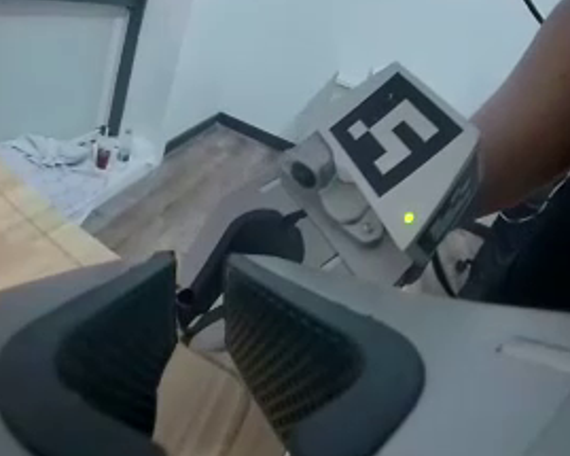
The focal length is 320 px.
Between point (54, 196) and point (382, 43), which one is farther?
point (382, 43)

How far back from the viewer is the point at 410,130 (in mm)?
158

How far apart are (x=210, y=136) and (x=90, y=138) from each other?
3.662ft

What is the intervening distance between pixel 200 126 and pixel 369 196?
2.452 metres

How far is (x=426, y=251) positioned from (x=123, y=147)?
65.97 inches

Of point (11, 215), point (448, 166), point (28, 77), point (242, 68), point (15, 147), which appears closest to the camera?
point (448, 166)

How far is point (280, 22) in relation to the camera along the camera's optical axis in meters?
2.164

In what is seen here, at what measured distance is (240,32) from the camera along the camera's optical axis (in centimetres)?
221.5

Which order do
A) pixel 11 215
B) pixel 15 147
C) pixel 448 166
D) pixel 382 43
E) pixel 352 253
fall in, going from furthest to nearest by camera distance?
pixel 382 43 > pixel 15 147 > pixel 11 215 > pixel 352 253 > pixel 448 166

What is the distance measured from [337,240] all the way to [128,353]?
0.131 meters

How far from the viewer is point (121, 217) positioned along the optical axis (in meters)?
1.415

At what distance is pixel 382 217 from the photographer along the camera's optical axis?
0.160m

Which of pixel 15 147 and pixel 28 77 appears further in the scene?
pixel 15 147

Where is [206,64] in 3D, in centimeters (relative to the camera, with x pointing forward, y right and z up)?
(188.1, -49.5, 106.4)

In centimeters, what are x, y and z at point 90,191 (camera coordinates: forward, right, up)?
(129.2, -87.1, 11.4)

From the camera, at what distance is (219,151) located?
231.4cm

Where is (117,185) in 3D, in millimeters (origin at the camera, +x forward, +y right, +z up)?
(1473, -830, 172)

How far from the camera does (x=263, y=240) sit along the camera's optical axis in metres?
0.220

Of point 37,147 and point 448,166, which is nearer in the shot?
point 448,166

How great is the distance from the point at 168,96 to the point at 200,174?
0.582 metres

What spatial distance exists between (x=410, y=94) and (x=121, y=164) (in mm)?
1702

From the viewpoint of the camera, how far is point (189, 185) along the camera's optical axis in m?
1.851

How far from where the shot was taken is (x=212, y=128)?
2.636 m
